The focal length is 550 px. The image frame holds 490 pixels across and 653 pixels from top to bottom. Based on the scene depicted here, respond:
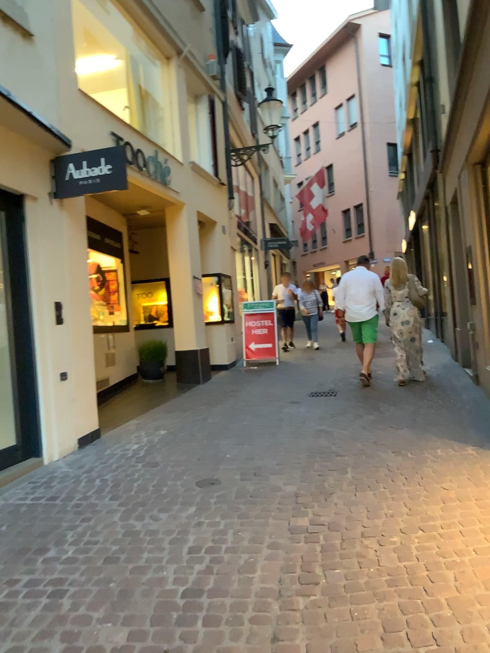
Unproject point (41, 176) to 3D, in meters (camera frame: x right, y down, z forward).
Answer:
(-1.83, -1.29, 4.91)

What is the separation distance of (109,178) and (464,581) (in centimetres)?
406

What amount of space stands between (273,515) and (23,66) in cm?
397

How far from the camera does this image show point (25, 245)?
4668 mm

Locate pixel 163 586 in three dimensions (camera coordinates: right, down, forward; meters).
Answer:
(-0.38, 1.25, 2.55)

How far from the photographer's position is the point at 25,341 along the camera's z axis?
15.1 feet

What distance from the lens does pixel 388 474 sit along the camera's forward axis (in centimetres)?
373

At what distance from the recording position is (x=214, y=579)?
260 cm

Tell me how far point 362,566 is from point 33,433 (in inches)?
121

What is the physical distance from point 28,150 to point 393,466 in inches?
154

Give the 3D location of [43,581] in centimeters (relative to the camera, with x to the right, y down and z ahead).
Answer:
(-97, 127, 264)

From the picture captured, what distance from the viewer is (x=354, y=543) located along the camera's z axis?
2.82 metres

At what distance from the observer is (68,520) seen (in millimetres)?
3365

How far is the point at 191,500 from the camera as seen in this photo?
141 inches

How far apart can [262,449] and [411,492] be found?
149 cm

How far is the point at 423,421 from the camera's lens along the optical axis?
4.93 m

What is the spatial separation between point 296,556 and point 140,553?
0.82m

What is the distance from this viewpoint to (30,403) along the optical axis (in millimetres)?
4574
